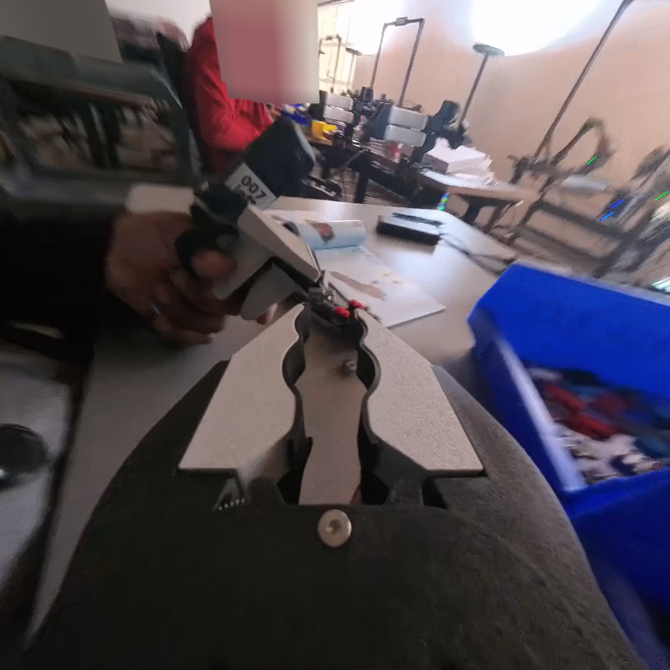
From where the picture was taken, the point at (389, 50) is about 4.02m away.
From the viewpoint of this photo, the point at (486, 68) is 3.70m away.
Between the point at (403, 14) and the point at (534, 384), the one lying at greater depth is the point at (403, 14).
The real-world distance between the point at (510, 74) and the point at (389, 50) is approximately 1.71m.
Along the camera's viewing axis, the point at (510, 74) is 3.47m out.
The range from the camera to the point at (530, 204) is 3.24m.
